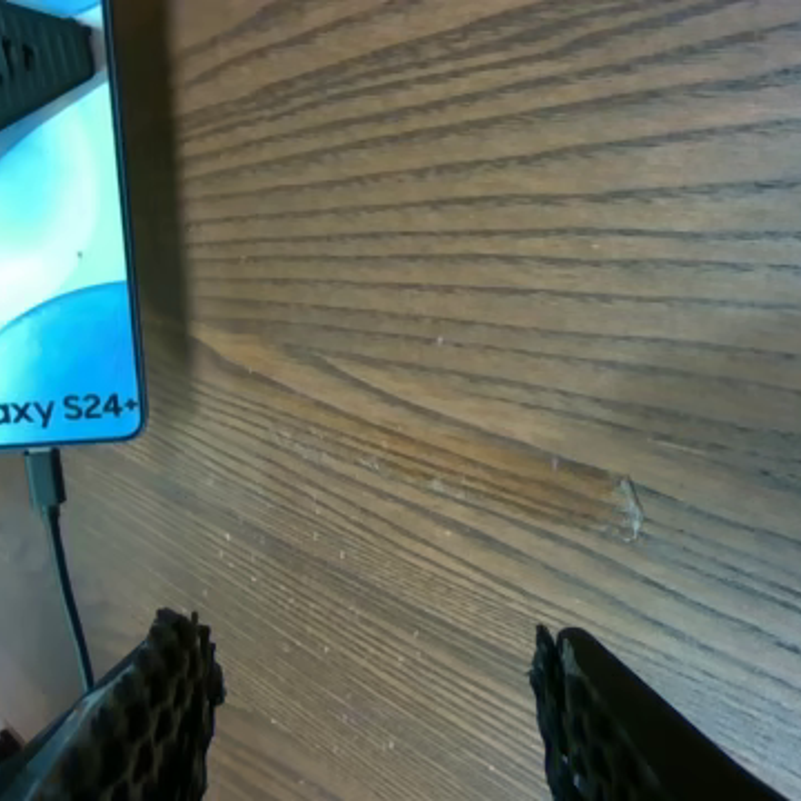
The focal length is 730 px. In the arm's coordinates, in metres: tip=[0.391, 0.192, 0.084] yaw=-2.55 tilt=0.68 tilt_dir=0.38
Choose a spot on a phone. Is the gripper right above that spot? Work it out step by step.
Phone: pixel (5, 232)
Where the gripper would land: (647, 460)
Gap right in the picture ≈ -0.191 m
Gap up in the picture ≈ 0.044 m
Picture right, in the arm's axes = (cos(yaw), sin(yaw)) = (cos(-2.55), sin(-2.55)) = (-0.830, -0.558)
Picture up, in the arm's axes = (-sin(yaw), cos(yaw)) = (0.558, -0.830)
Move = gap right × picture right + gap up × picture up = -0.191 × (-0.830, -0.558) + 0.044 × (0.558, -0.830) = (0.183, 0.070) m
New position = tip + move = (0.391, 0.192) + (0.183, 0.070) = (0.574, 0.262) m
Length of the move = √(0.183² + 0.070²) = 0.196 m
Lined up (within 0.02 m)? 0.196 ≥ 0.02, so no
